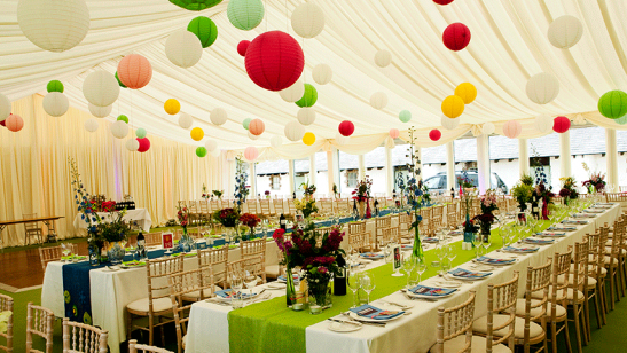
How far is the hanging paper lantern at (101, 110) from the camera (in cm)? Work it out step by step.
Edges: (88, 108), (112, 109)
Physical size: about 38.0 cm
Size in pixels = sqrt((112 - 88)^2 + (109 - 108)^2) = 24 px
Focal length: about 470 px
Depth = focal length * physical size / size in pixels = 470 * 38.0 / 24 = 744.2 cm
